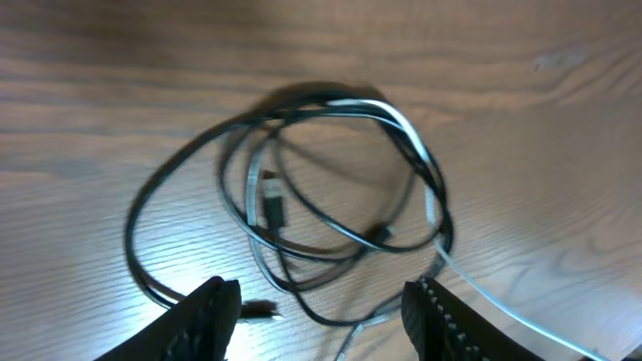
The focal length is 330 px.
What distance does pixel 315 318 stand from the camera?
9.87 inches

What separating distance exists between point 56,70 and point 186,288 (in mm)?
136

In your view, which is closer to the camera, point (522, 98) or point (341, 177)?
point (341, 177)

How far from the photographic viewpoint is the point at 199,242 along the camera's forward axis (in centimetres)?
20.1

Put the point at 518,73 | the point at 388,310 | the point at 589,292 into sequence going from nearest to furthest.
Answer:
1. the point at 388,310
2. the point at 518,73
3. the point at 589,292

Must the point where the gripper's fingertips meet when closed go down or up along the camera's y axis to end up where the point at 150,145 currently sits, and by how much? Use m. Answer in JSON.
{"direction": "up", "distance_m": 0.053}

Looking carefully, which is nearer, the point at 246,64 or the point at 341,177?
the point at 246,64

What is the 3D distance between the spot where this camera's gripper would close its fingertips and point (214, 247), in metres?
0.13

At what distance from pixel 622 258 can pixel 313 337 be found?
50.9 centimetres

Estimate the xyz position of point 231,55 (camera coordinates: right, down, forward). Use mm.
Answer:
(-54, -73, 190)

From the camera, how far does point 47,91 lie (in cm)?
15.6

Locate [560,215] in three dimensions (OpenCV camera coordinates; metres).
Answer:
(0.281, 0.041, 0.383)

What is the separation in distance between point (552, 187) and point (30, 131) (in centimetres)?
45.3

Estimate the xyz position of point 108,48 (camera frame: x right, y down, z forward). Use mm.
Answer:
(-109, -67, 164)

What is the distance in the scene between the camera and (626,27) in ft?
1.23

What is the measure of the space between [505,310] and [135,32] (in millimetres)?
424

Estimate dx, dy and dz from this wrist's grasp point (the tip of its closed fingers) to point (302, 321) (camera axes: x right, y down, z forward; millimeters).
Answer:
(-15, 72, 150)

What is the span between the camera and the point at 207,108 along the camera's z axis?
189 mm

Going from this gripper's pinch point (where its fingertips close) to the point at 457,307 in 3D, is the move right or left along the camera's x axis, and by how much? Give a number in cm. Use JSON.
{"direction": "right", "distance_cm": 3.2}

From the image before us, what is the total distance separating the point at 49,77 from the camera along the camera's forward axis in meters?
0.16

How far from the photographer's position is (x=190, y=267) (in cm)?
20.1

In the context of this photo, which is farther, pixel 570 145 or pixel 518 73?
pixel 570 145

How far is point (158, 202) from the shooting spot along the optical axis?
187mm

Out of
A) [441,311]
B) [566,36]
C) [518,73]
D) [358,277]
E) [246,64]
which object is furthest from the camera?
[566,36]

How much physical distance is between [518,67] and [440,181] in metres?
0.14

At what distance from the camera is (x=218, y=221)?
204 mm
